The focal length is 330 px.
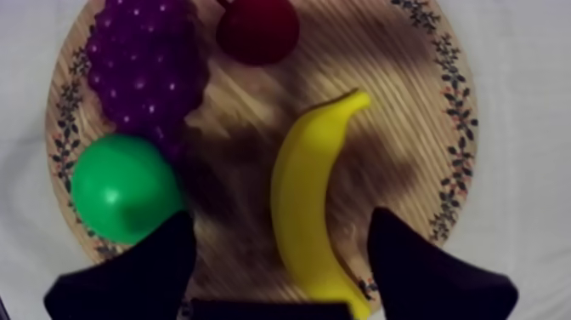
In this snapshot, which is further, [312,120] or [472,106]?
[472,106]

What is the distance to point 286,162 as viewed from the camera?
18.1cm

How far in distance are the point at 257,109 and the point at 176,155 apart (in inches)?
2.36

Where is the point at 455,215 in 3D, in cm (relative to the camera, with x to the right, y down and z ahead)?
(11.6, 3.9, 21.6)

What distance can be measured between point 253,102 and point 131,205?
0.097 meters

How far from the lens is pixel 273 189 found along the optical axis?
0.622ft

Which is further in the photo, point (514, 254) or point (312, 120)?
point (514, 254)

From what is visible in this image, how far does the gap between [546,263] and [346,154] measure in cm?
24.8

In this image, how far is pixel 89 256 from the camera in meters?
0.197

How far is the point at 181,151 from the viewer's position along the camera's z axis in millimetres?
172

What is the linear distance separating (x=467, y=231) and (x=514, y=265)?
7.7 centimetres

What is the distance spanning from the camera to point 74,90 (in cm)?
18.4

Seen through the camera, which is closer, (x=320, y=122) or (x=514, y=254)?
(x=320, y=122)

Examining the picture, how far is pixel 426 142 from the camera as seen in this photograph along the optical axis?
0.690 ft

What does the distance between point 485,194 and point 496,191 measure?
1.2cm

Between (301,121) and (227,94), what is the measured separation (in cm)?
5.0

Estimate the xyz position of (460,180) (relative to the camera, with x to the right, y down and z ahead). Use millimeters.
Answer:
(117, 14, 213)

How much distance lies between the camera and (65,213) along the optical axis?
191 mm

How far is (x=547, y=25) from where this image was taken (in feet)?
0.702

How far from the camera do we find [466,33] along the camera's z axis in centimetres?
20.9

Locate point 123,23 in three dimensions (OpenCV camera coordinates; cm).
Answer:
(-9.0, -7.2, 14.6)
